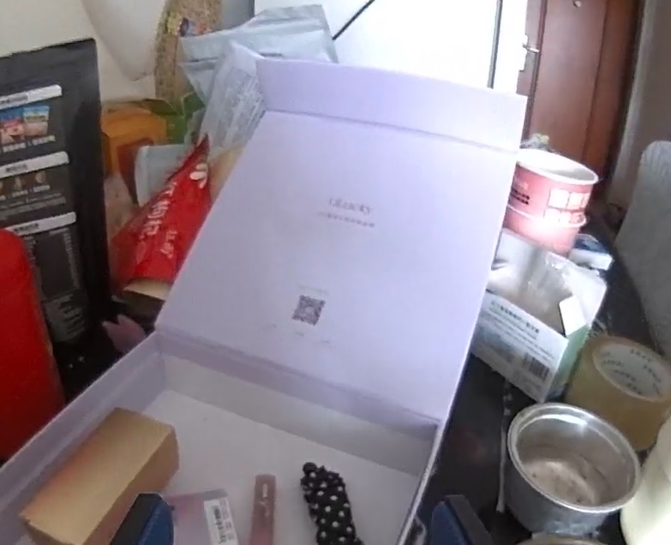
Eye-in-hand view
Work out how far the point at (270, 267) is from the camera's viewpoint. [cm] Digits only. 38.4
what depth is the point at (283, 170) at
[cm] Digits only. 42.5
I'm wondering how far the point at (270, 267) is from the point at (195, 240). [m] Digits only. 0.070
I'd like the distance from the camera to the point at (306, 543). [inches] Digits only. 11.2
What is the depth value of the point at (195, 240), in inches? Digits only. 16.0
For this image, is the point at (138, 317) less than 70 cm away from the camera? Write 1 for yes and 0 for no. 1
